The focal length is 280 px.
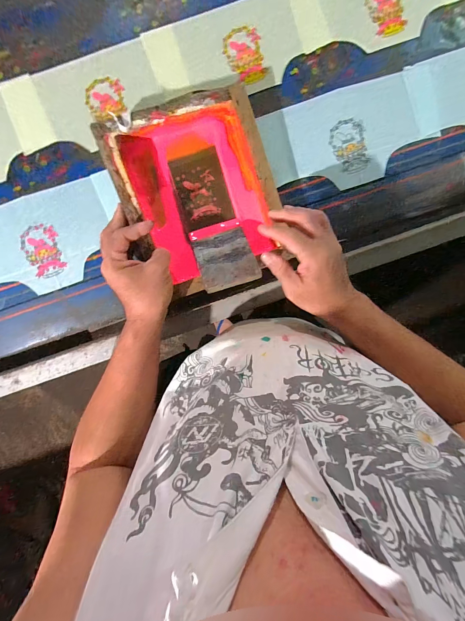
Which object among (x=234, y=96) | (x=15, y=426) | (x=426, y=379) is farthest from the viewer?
(x=15, y=426)

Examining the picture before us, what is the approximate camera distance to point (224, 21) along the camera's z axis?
1.409 feet

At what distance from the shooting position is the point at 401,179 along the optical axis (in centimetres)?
47.4

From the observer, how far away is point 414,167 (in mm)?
471

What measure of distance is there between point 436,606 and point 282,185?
0.48m

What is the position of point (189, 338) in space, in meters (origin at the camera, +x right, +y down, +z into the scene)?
(-0.091, 0.058, 0.577)

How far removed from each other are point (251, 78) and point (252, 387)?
47.4 cm

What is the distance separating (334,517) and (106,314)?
1.432ft

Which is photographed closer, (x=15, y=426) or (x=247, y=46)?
(x=247, y=46)

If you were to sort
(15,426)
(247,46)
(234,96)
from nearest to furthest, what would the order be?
(234,96)
(247,46)
(15,426)

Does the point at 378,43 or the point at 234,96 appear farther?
the point at 378,43

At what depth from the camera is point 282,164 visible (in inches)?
17.95

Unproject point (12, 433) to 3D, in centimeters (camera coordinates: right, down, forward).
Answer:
(-118.8, 66.3, 149.1)

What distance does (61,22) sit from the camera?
42.7 centimetres

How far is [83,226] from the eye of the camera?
0.45 metres

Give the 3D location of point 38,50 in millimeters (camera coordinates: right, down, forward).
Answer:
(-302, -404, 430)

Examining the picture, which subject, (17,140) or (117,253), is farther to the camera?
(17,140)

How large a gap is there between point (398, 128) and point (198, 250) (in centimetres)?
39.1

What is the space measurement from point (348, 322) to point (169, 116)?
0.38m

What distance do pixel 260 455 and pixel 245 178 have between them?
402mm

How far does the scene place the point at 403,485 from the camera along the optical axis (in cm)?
20.3

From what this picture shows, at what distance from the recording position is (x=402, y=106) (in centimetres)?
45.6

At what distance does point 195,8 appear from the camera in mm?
442
